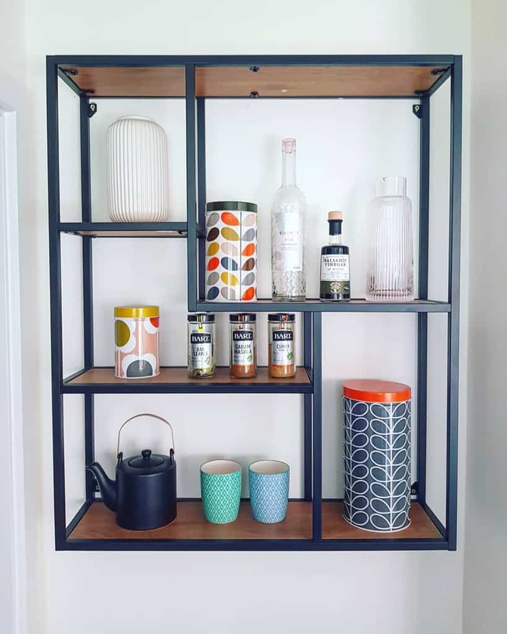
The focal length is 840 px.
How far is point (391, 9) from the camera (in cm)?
155.2
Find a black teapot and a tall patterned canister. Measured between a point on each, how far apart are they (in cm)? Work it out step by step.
Black teapot: pixel (140, 486), depth ≈ 144.7 cm
Tall patterned canister: pixel (377, 455), depth ≈ 144.9 cm
Gap in the image plane ≈ 41.1 cm
Depth gap = 144.9 - 144.7 = 0.2 cm
Distance = √(gap in the image plane² + depth gap²) = √(41.1² + 0.2²) = 41.1 cm
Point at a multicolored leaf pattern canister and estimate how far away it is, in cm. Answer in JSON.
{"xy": [231, 251], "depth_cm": 144.2}
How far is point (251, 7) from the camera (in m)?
1.556
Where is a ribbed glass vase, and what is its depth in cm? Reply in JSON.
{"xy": [392, 244], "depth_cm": 148.4}
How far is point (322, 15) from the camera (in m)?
1.554
